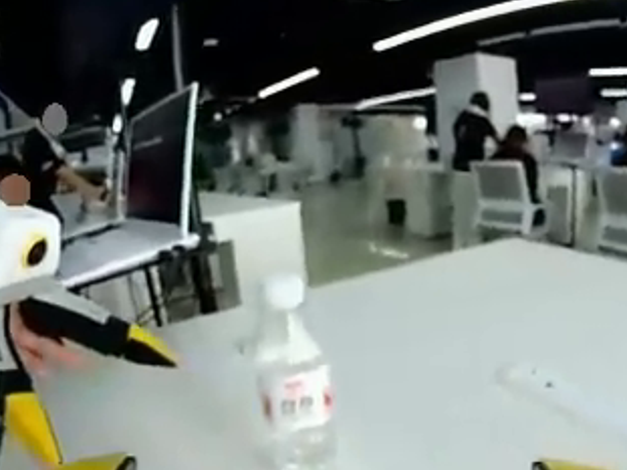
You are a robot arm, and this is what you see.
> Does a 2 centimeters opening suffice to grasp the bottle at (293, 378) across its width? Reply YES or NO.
NO.
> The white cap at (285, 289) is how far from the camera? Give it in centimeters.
30 centimeters.
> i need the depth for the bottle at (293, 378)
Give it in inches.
12 inches.
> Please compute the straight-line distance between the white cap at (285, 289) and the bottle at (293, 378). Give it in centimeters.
6 centimeters.
